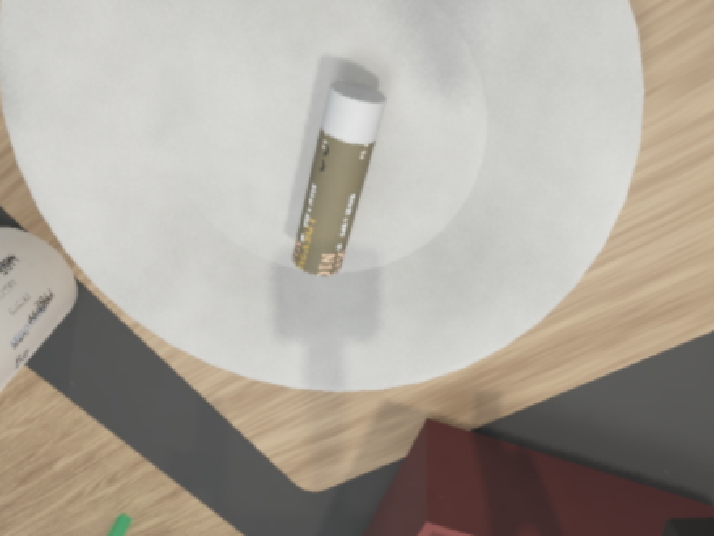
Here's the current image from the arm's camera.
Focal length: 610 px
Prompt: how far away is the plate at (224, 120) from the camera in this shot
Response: Depth: 20.6 centimeters.

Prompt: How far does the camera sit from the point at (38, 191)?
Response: Its depth is about 20.5 centimeters.

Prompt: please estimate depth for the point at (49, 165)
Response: Looks like 20.3 centimeters.

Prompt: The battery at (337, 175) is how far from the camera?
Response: Estimated at 19.3 centimeters.

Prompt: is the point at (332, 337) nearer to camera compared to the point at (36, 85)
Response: No.

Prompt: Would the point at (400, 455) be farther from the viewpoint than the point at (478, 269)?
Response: Yes.

